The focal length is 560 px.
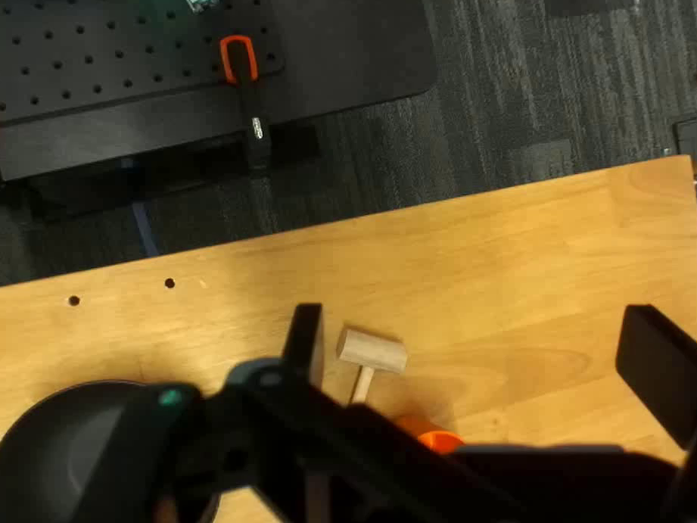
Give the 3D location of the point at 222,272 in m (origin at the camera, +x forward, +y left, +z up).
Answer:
(0.515, 0.115, -0.011)

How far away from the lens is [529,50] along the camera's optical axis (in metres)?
1.385

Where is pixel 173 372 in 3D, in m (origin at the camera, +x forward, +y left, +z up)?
(0.510, 0.158, -0.100)

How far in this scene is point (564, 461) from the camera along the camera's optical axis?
0.301 ft

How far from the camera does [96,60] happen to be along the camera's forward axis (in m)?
0.527

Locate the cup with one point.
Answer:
(440,441)

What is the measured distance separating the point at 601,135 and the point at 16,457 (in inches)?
55.89

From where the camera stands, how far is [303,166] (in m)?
1.288

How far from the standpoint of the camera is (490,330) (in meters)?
0.556

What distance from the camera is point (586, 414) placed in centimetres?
57.5

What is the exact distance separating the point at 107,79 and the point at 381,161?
2.788 ft

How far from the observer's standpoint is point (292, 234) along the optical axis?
52.6 cm

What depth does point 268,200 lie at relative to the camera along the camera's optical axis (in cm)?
127.5

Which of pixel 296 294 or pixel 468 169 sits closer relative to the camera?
pixel 296 294

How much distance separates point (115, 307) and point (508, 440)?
0.402 metres

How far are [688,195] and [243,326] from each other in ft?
1.608

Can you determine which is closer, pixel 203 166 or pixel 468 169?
pixel 203 166

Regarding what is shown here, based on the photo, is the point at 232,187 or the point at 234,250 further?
the point at 232,187

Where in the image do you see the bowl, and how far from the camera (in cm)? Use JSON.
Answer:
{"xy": [48, 461], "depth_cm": 48.5}
